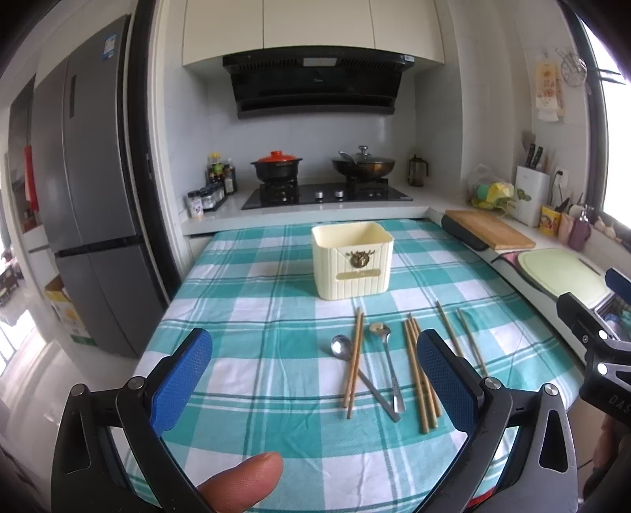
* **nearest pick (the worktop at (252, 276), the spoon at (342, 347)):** spoon
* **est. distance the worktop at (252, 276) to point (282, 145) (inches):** 39.1
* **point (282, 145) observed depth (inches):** 51.4
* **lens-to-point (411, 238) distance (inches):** 31.0
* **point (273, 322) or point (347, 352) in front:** point (347, 352)
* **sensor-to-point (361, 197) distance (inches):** 41.4
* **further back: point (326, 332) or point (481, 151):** point (481, 151)
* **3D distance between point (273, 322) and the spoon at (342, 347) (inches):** 6.1
